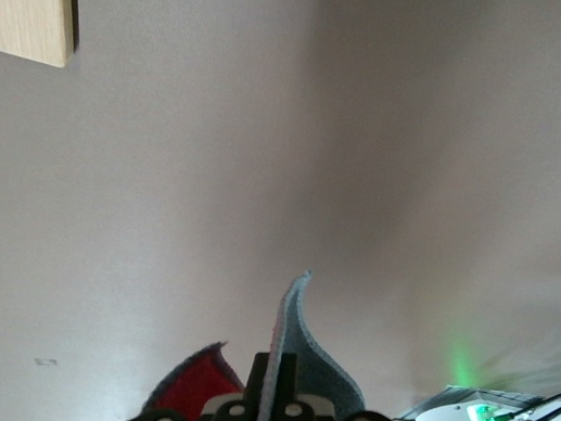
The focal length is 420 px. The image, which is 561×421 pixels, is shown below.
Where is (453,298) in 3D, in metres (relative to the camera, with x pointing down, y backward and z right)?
(0.106, -0.489, 0.207)

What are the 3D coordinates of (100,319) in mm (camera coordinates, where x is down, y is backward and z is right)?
(135, -524, -222)

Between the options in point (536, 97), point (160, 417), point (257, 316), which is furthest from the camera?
point (257, 316)

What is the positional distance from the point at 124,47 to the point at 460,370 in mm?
637

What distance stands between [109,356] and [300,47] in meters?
0.515

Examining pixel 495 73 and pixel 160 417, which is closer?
pixel 160 417

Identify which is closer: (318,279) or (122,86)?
(122,86)

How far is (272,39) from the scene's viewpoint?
27.5cm

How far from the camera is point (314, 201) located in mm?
376

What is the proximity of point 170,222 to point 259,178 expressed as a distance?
101mm

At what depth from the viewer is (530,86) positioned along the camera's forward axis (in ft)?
0.957

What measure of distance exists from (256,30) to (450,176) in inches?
7.81

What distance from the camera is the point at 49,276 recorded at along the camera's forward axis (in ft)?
1.505

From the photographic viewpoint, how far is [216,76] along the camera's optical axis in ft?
0.962

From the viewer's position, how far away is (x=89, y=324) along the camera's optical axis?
53.3 cm

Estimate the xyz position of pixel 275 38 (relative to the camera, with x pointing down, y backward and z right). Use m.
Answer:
(-0.111, -0.274, -0.003)

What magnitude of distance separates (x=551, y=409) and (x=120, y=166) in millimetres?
878

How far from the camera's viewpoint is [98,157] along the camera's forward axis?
1.131ft

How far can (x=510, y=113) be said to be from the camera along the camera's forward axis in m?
0.307

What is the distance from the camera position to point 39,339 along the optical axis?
56.2 centimetres

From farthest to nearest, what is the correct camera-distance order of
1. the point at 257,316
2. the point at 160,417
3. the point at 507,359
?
the point at 507,359
the point at 257,316
the point at 160,417

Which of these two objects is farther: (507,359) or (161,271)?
(507,359)

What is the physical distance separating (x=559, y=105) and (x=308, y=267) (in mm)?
267
